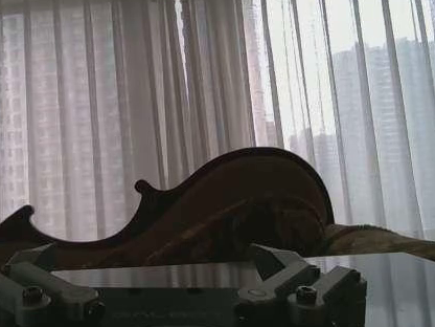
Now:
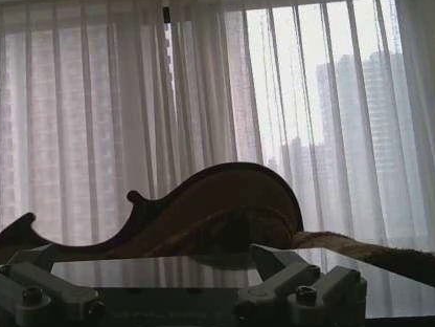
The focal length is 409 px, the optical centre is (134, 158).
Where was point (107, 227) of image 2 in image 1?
[115, 220]
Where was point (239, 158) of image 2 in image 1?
[258, 144]
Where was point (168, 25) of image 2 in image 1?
[179, 1]
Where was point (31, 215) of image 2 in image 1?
[29, 208]
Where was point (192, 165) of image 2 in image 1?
[207, 152]
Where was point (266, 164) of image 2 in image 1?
[288, 149]
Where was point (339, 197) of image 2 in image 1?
[369, 187]
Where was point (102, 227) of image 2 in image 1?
[111, 220]
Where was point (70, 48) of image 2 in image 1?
[72, 30]
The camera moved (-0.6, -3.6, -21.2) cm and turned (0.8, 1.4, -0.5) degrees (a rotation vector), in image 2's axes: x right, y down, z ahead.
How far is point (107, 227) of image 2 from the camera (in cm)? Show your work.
Match in image 1: (115, 220)
Lens distortion: small
Corrected for the turn = (115, 220) rotated by (-0.8, -1.4, 0.5) degrees = (104, 226)
Shift in x = 104 - 107 = -3 px, too small to triangulate
Estimated depth ~ 260.2 cm
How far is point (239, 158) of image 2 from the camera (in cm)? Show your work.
Match in image 1: (258, 144)
Lens distortion: small
Corrected for the turn = (258, 144) rotated by (-0.8, -1.4, 0.5) degrees = (247, 151)
Shift in x = 247 - 239 = 8 px, too small to triangulate
Estimated depth ~ 260.5 cm
